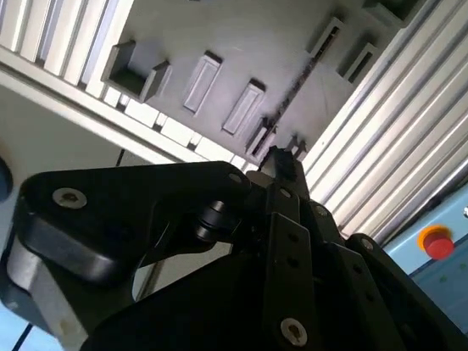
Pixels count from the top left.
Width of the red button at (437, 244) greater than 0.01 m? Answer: Yes.
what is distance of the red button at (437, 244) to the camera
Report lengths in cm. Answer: 35.4 cm.
